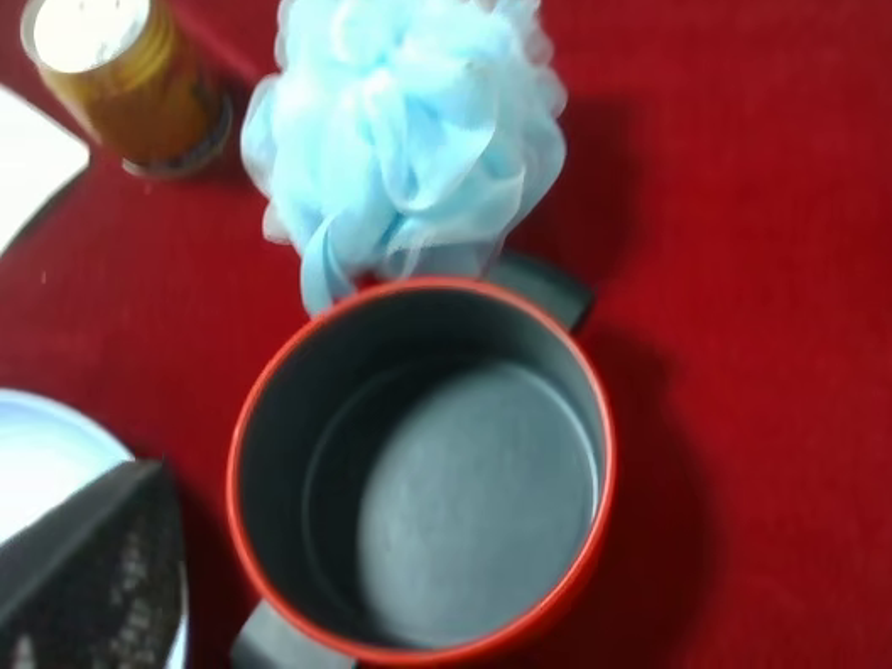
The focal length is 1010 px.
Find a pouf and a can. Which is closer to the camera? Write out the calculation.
Pouf: at (407, 130), depth ≈ 40.3 cm
Can: at (119, 61), depth ≈ 45.1 cm
Depths: 40.3 < 45.1
Closer: pouf
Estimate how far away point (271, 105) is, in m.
0.437
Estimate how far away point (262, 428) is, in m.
0.400
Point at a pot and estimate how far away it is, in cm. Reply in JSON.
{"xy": [424, 475], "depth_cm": 44.1}
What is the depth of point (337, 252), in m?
0.428
